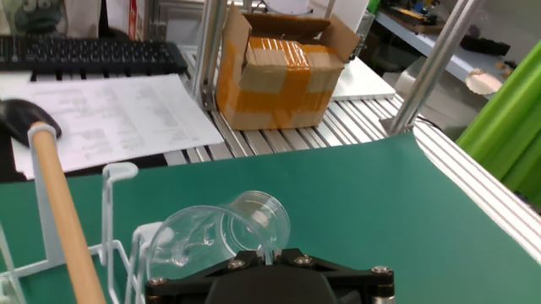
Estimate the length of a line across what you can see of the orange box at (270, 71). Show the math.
True size: about 21.8 cm
Endpoints: (220, 66), (337, 78)
Size in the image = sqrt((337 - 220)^2 + (78 - 66)^2) = 118 px
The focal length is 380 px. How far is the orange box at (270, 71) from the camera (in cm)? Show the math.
Distance = focal length * true size / size in the image = 380 * 21.8 / 118 = 70.2 cm
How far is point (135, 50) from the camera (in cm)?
79.9
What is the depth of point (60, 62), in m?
0.698
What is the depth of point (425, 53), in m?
1.829
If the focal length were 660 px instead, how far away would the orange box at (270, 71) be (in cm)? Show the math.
Distance = focal length * true size / size in the image = 660 * 21.8 / 118 = 121.9 cm
